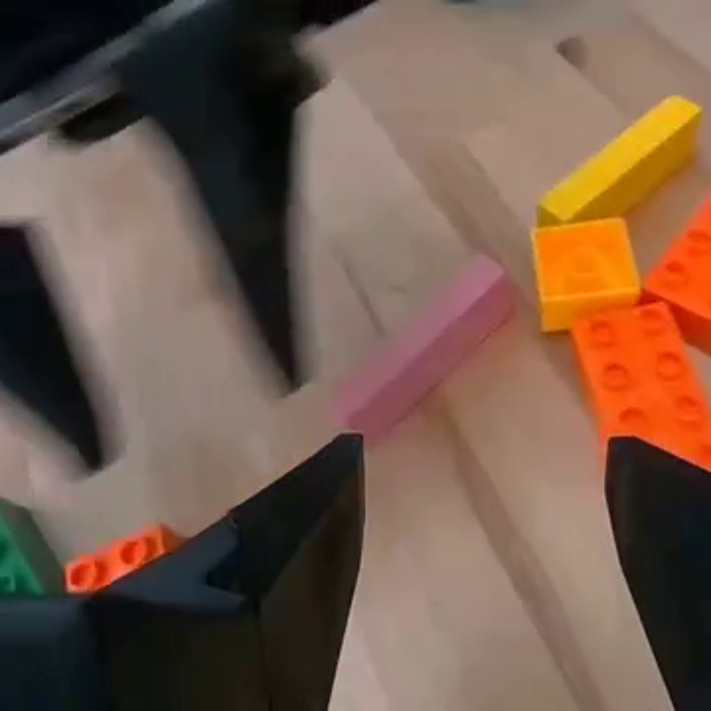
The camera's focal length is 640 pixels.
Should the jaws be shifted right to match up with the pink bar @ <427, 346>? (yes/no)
No
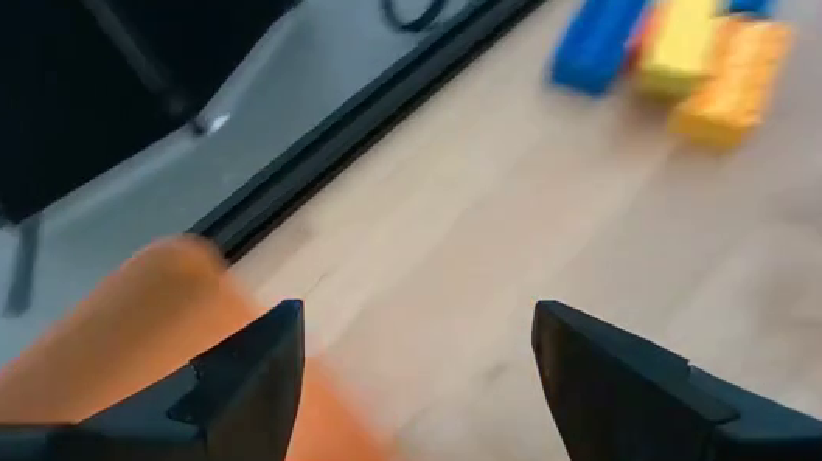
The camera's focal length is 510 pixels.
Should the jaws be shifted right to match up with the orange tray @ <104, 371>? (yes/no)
No
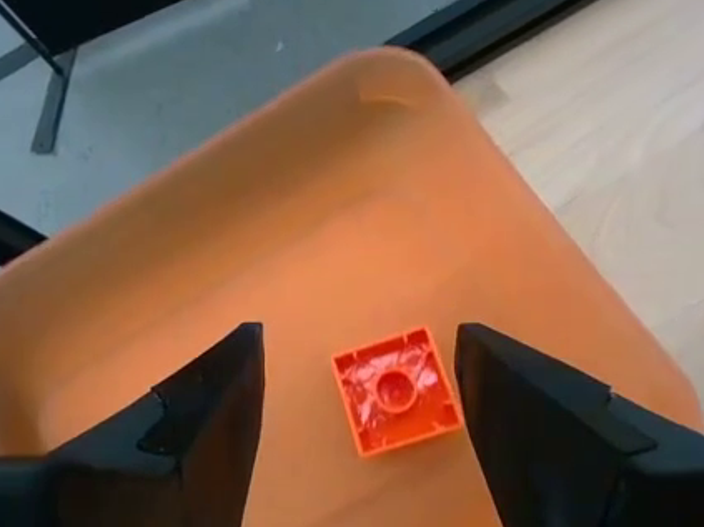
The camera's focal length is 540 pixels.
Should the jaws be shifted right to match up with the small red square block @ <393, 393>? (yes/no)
Yes
